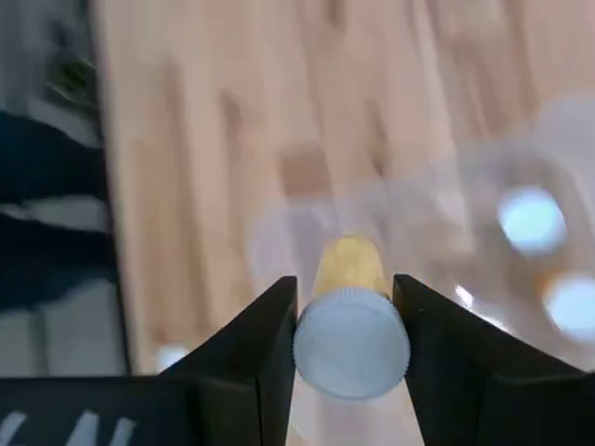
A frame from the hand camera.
> Quick one: the white cap at column 350, row 345 nearer the lens than pixel column 300, row 93? Return a boolean.
True
> For this image, determine the depth of pixel column 11, row 356. (in millimetres) A rough figure will do.
1423
> Where along the depth axis is pixel column 248, row 202, counting from the camera, in millimetres? A rough figure will do.
332
> Depth reading at pixel column 357, row 203, in millimetres? A rough figure will do.
291
